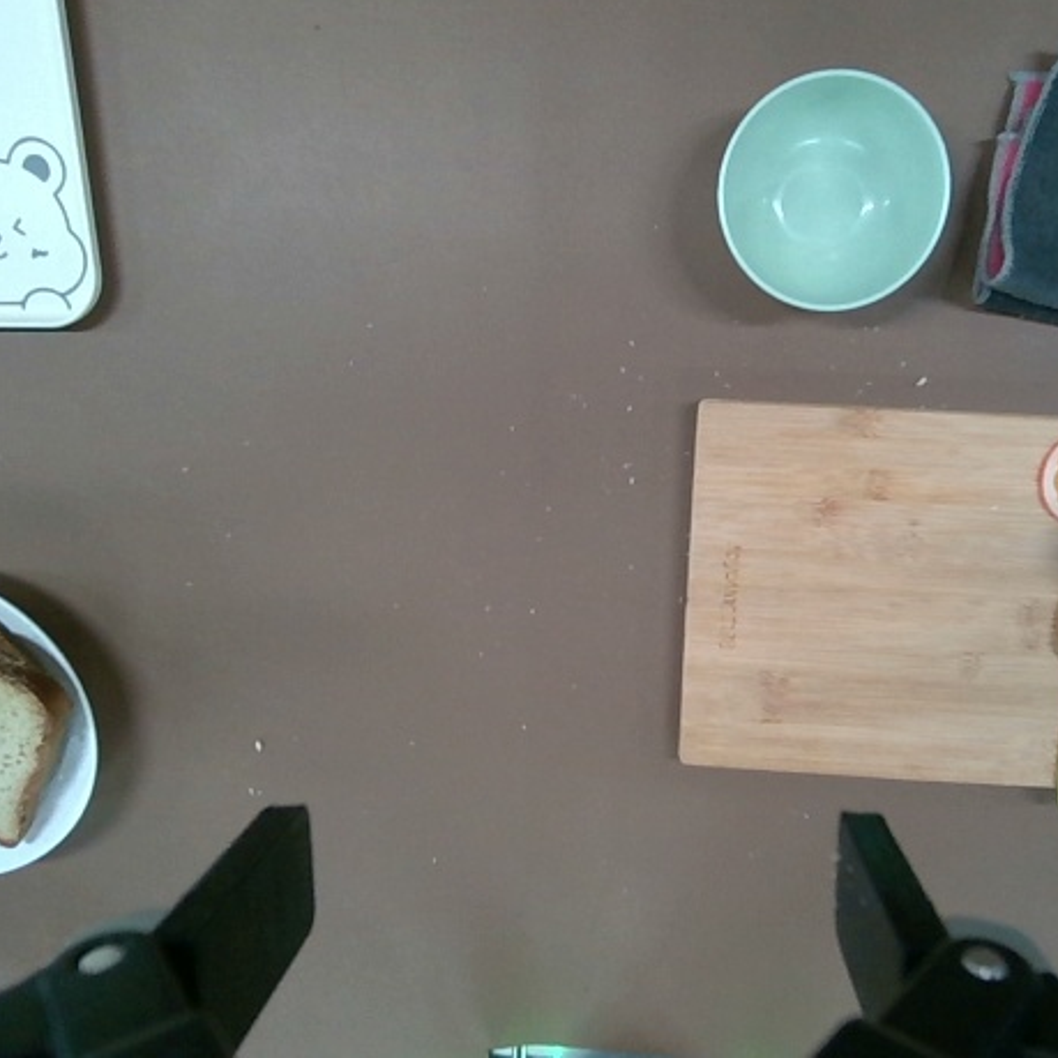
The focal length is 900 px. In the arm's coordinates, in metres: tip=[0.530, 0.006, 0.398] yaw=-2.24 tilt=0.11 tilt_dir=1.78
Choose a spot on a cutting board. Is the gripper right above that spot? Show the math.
Cutting board: at (879, 568)
Going straight down, the gripper lands at: (664, 474)
Offset right in the image ≈ 0.131 m
Offset up in the image ≈ -0.056 m
Image right, in the arm's axes = (cos(yaw), sin(yaw)) = (cos(-2.24), sin(-2.24)) = (-0.620, -0.784)
Image up, in the arm's axes = (-sin(yaw), cos(yaw)) = (0.784, -0.620)
Move = offset right × image right + offset up × image up = 0.131 × (-0.620, -0.784) + (-0.056) × (0.784, -0.620) = (-0.125, -0.068) m
Goal = tip + move = (0.530, 0.006) + (-0.125, -0.068) = (0.405, -0.062) m
Length of the move = √((-0.125)² + (-0.068)²) = 0.142 m
Lined up (within 0.02 m)? 0.142 ≥ 0.02, so no
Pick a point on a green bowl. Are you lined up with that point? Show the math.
Green bowl: at (833, 176)
Going straight down, the gripper lands at: (664, 474)
Offset right in the image ≈ 0.095 m
Offset up in the image ≈ 0.171 m
Image right, in the arm's axes = (cos(yaw), sin(yaw)) = (cos(-2.24), sin(-2.24)) = (-0.620, -0.784)
Image up, in the arm's axes = (-sin(yaw), cos(yaw)) = (0.784, -0.620)
Move = offset right × image right + offset up × image up = 0.095 × (-0.620, -0.784) + 0.171 × (0.784, -0.620) = (0.075, -0.180) m
Goal = tip + move = (0.530, 0.006) + (0.075, -0.180) = (0.605, -0.174) m
Length of the move = √(0.075² + (-0.180)²) = 0.195 m
Lined up (within 0.02 m)? 0.195 ≥ 0.02, so no
